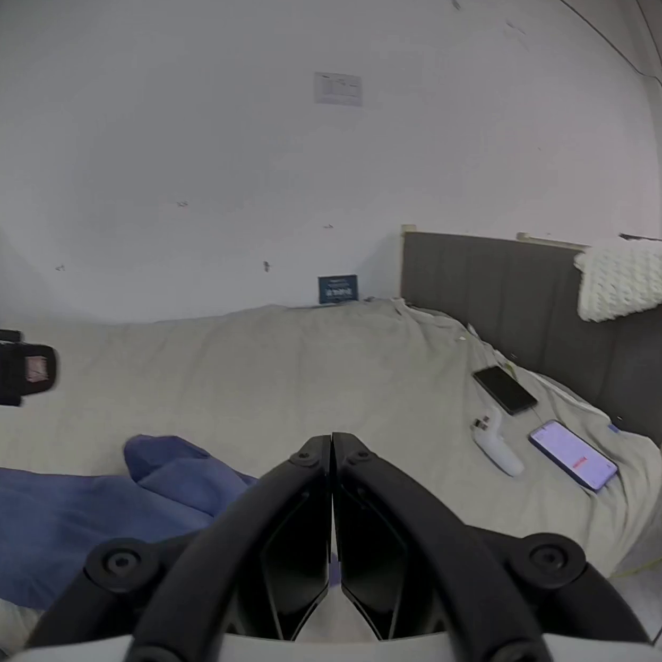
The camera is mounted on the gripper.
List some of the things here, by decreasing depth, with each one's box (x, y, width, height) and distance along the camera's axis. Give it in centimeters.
1. dark blue card: [318, 275, 40, 29]; 133.5 cm
2. smartphone: [472, 366, 65, 49]; 54.6 cm
3. white handheld controller: [471, 408, 54, 69]; 42.3 cm

